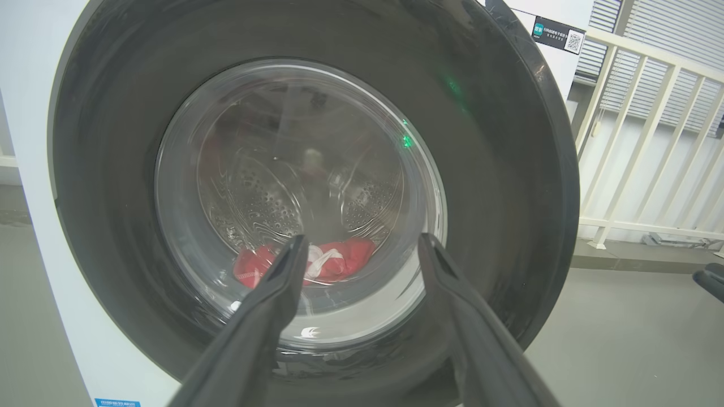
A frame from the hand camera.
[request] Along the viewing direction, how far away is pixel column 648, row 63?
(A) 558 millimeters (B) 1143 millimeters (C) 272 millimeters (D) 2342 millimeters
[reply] (B)
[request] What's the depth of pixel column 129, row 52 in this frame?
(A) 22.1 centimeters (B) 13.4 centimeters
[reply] (A)
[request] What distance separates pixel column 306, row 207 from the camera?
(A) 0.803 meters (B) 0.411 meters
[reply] (B)
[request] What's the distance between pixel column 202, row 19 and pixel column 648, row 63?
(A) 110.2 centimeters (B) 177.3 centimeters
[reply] (B)
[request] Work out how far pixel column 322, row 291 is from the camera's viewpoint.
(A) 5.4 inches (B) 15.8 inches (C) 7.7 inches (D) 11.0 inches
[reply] (B)
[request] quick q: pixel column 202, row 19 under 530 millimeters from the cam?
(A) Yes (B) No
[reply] (A)
